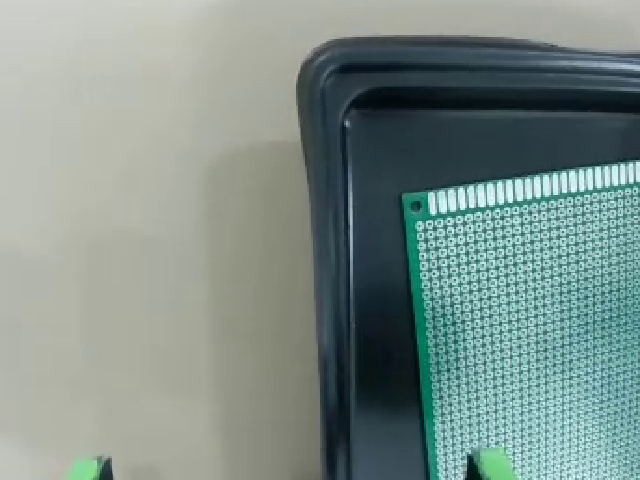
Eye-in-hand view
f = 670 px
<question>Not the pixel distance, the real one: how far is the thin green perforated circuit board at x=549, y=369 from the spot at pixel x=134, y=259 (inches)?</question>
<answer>Around 4.5 inches</answer>
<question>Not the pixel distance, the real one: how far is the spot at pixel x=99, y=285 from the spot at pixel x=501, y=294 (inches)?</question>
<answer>Around 4.0 inches</answer>
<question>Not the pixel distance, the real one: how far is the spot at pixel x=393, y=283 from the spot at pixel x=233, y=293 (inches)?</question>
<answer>Around 1.5 inches</answer>
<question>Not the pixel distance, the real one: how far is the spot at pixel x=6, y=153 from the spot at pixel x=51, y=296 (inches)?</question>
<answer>Around 1.5 inches</answer>
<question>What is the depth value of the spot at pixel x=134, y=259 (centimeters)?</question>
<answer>Around 15.6 centimeters</answer>
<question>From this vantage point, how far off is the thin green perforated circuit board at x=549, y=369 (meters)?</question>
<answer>Around 0.175 meters</answer>
